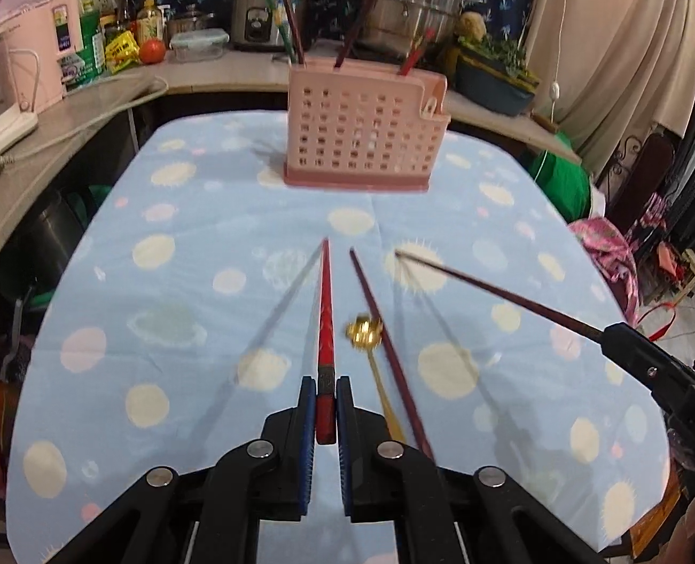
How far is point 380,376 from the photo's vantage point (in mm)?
238

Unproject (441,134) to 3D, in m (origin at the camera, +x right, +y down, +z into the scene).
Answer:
(0.114, -0.176, 0.354)

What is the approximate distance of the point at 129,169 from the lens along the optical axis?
366mm

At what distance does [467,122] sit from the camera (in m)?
0.64

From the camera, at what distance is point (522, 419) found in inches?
9.01

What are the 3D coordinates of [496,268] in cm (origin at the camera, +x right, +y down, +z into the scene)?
(16.4, -1.7, 33.7)

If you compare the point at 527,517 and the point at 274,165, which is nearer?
the point at 527,517

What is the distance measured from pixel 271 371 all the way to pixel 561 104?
1436mm

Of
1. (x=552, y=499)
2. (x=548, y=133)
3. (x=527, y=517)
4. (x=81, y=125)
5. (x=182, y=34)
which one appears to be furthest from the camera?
(x=548, y=133)

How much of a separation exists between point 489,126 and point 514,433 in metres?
0.66

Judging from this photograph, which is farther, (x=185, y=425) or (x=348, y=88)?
(x=348, y=88)

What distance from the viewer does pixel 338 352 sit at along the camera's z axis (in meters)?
0.24

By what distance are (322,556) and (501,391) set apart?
189 millimetres

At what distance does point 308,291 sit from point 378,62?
71.1cm

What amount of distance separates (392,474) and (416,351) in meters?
0.20

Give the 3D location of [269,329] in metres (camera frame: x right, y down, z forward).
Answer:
(-0.060, 0.037, 0.248)

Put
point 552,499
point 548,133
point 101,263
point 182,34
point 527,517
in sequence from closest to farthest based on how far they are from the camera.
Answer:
point 527,517, point 552,499, point 101,263, point 182,34, point 548,133

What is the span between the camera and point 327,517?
0.17 metres

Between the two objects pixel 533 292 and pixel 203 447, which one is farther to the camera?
pixel 533 292

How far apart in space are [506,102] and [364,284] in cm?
72.5

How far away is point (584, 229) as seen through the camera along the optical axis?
879mm

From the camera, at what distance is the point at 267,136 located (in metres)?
0.45

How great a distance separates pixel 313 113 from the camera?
308 millimetres
